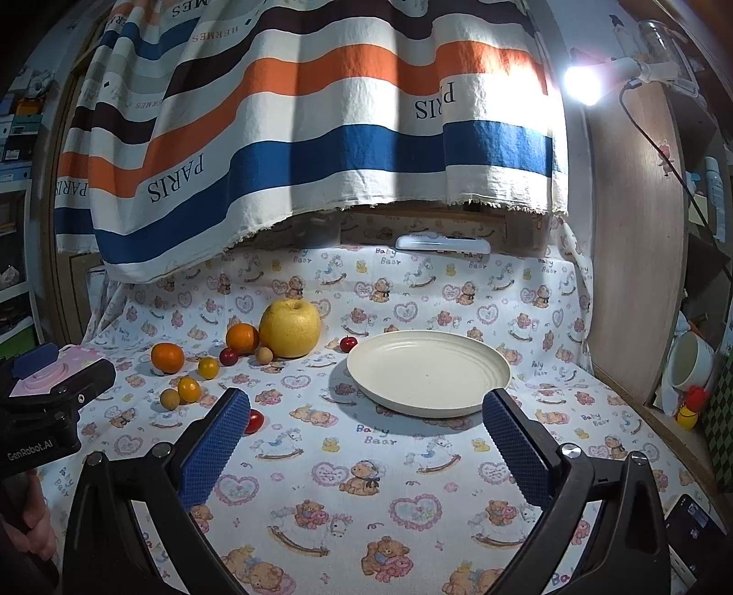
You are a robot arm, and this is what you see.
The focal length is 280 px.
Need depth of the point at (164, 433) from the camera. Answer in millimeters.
approximately 202 millimeters
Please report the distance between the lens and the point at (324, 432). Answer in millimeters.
approximately 238 millimeters
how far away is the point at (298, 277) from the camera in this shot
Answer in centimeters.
approximately 42.1 centimeters
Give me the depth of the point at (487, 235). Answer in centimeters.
approximately 49.1 centimeters
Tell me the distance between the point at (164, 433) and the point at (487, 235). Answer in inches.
approximately 22.8 inches
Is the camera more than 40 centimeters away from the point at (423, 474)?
nope
